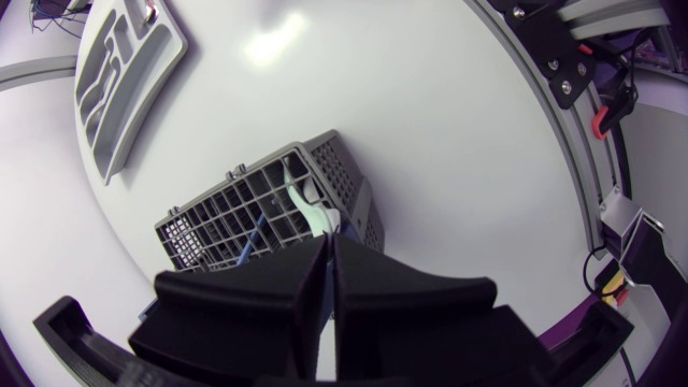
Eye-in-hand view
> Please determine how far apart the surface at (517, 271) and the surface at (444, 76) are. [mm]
296mm
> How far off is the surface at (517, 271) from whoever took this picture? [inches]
10.5in
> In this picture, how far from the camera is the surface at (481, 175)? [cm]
24.6cm
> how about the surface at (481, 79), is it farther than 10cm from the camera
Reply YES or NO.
YES
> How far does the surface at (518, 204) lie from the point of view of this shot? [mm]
243mm
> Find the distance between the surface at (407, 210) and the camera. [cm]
27.7cm
